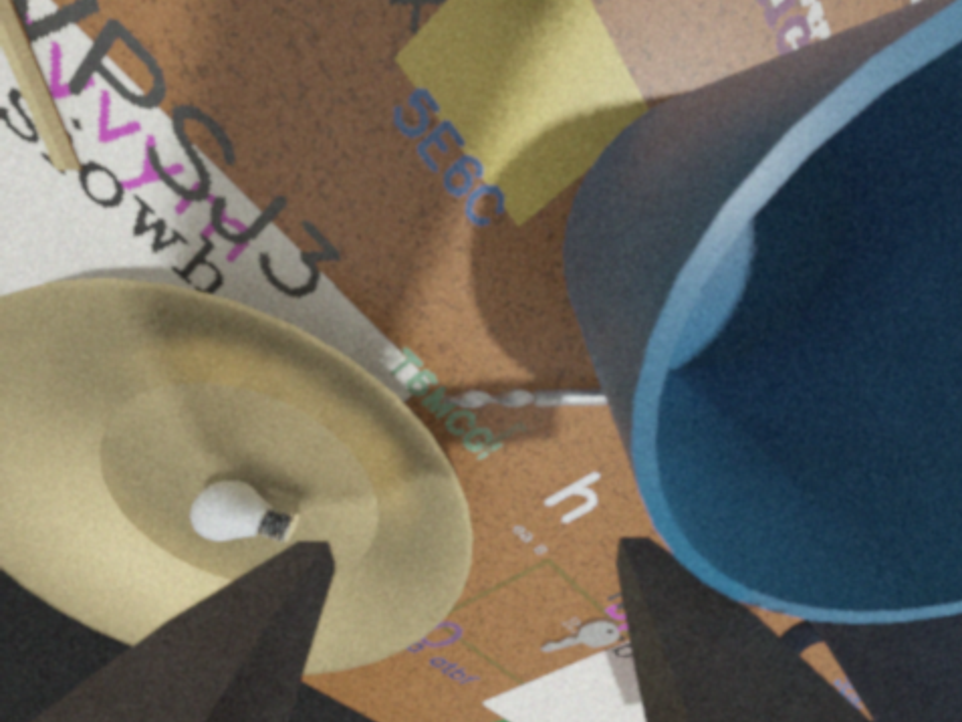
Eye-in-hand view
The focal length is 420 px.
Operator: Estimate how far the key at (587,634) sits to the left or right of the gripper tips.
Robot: 0.048 metres to the right
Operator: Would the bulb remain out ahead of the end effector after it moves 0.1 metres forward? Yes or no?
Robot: No
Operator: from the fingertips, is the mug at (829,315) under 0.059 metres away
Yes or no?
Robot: No
